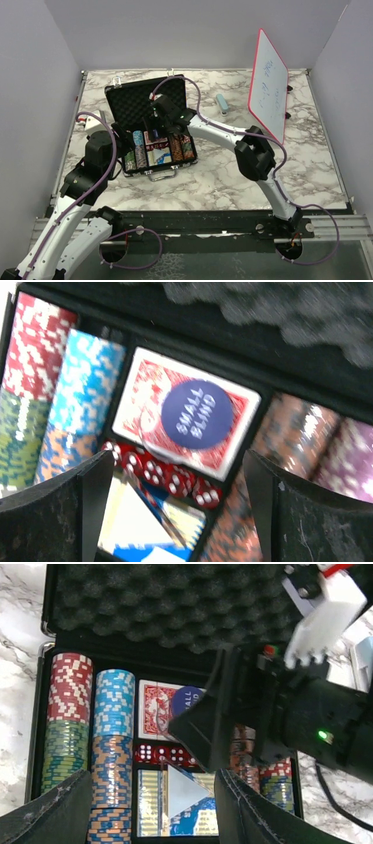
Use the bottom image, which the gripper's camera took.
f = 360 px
**Question:** Along the tool's pointing axis, how far past the tip is the blue deck at [187, 802] in mm? Just the number.
**Answer:** 95

**Question:** How far left or right of the fingertips is the blue deck at [187, 802] in mm? Just the number. Use signs: + is left.
**Answer:** -22

